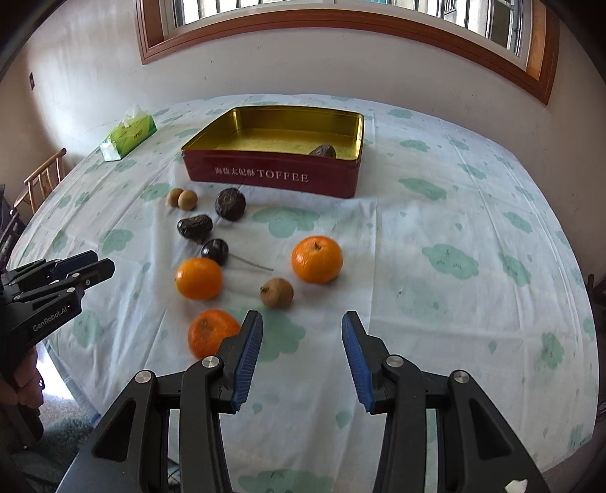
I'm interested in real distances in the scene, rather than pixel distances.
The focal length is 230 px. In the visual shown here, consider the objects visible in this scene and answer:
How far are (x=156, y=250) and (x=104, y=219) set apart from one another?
0.161 m

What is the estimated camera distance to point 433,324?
172 millimetres

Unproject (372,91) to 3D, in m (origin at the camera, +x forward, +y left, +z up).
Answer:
(0.559, -0.218, 0.507)

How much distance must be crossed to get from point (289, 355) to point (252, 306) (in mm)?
51

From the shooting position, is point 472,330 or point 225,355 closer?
point 225,355

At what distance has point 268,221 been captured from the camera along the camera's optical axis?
243 millimetres

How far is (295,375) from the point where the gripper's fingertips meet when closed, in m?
0.056

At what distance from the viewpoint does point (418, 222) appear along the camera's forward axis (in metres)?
0.241

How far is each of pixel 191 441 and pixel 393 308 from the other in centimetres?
17.7

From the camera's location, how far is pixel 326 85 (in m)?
0.583

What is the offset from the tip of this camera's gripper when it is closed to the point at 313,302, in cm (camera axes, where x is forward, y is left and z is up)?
(6.0, -0.9, 0.0)

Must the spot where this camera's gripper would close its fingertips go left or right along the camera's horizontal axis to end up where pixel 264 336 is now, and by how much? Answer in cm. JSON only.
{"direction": "left", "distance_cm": 3.0}

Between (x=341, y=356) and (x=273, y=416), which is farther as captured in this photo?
(x=341, y=356)

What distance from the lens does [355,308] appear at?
184 mm

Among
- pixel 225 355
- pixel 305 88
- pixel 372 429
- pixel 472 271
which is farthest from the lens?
pixel 305 88

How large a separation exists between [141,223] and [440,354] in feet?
1.179

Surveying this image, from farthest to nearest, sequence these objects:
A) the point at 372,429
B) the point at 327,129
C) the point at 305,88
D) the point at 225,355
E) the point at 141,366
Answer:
the point at 305,88
the point at 327,129
the point at 141,366
the point at 372,429
the point at 225,355

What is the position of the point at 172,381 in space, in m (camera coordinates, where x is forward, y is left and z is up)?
(0.068, 0.048, -0.046)

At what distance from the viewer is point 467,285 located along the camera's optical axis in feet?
0.631

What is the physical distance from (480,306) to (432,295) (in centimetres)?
6.1

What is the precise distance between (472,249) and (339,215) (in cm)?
16.4

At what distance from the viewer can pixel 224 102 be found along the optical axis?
1.736 feet

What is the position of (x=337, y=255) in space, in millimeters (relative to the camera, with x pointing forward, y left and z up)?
(183, -28, 2)

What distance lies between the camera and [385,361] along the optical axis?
75 millimetres

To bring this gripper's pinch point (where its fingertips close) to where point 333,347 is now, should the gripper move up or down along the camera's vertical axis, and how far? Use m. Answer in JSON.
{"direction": "down", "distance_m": 0.031}

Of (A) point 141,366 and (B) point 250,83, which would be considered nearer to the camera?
(A) point 141,366

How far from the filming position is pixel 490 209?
263mm
